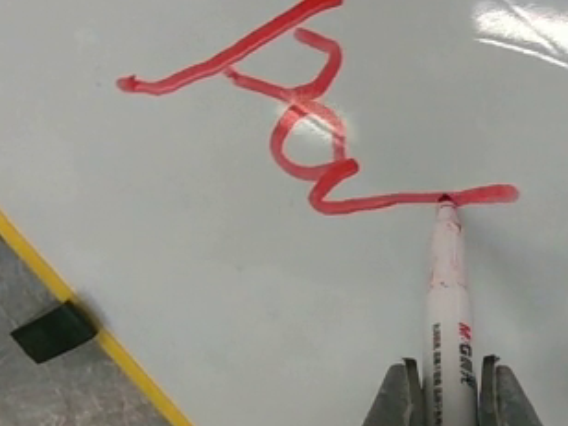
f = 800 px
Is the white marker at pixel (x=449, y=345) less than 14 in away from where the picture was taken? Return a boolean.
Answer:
True
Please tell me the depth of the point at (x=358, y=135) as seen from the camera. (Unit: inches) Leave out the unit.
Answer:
7.3
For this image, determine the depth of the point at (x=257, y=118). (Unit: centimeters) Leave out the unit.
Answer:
19.8
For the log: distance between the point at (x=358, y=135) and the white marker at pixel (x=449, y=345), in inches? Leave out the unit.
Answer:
2.4
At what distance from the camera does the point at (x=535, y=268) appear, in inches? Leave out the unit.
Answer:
7.0
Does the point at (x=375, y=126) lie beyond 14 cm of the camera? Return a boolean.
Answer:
True
